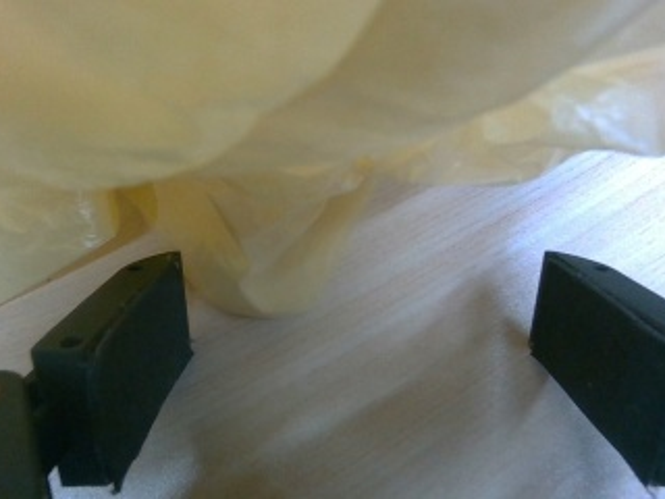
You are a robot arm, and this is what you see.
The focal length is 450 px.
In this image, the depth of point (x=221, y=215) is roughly 0.106 m.
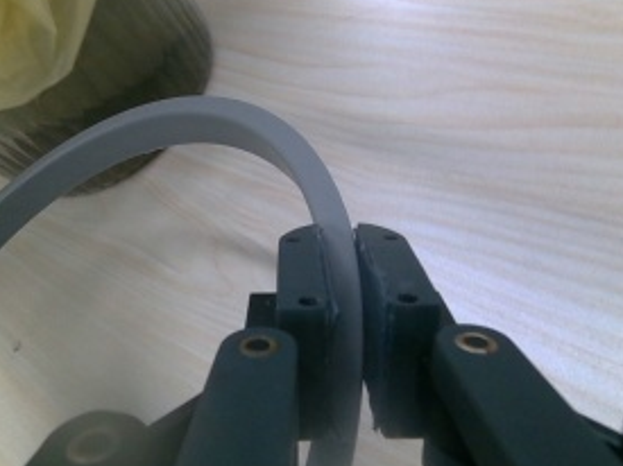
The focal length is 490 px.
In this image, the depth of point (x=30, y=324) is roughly 0.276 m.
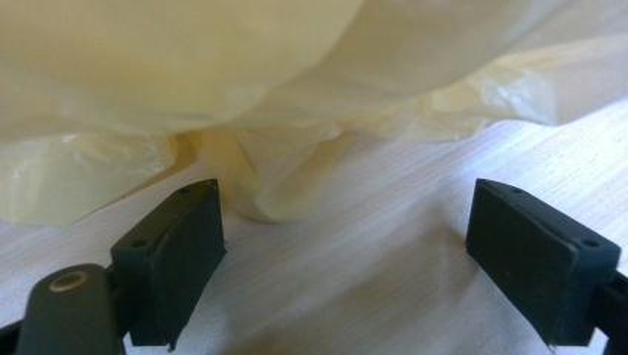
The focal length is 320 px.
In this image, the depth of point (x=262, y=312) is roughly 0.098 m.
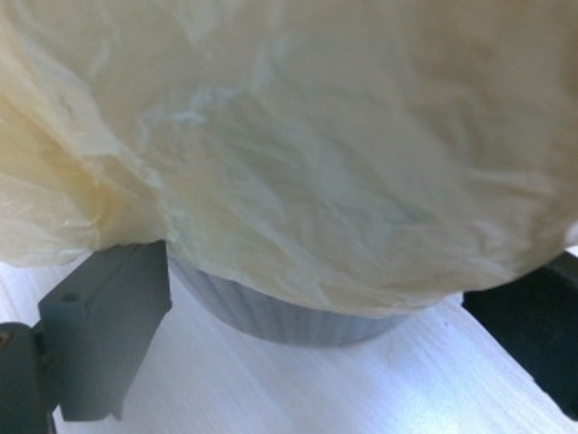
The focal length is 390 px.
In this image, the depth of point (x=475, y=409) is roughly 0.183 m.
